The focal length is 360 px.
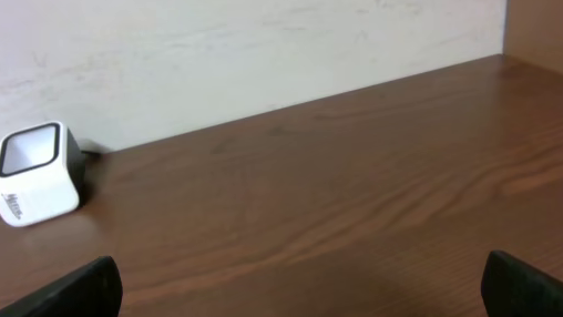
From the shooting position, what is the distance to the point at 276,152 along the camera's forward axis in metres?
0.51

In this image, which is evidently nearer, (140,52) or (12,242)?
(12,242)

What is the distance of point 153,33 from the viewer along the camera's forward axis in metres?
0.53

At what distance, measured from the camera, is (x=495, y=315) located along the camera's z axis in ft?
0.29

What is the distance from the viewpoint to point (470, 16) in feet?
2.06

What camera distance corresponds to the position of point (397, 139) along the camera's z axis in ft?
1.57

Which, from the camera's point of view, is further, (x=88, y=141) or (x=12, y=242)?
(x=88, y=141)

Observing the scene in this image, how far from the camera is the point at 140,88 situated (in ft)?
1.85

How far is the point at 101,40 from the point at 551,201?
588 mm

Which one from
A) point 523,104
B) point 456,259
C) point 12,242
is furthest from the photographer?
point 523,104

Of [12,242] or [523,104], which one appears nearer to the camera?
[12,242]

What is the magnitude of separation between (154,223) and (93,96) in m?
0.26

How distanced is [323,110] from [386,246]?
32.4 centimetres

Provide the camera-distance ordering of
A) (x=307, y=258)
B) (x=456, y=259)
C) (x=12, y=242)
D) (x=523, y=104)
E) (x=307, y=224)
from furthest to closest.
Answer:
1. (x=523, y=104)
2. (x=12, y=242)
3. (x=307, y=224)
4. (x=307, y=258)
5. (x=456, y=259)

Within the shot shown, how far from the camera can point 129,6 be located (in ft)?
1.67

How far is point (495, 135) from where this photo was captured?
1.451 ft

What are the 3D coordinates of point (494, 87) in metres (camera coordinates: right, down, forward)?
(0.343, -0.115, 0.560)

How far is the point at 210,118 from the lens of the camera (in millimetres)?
613

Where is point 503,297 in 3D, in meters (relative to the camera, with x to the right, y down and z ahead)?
(0.054, 0.034, 0.085)

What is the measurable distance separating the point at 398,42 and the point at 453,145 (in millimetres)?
262

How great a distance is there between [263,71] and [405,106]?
0.773 ft

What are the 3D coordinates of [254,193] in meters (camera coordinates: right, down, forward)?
(-0.032, 0.042, 0.433)

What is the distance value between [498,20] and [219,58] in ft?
1.69
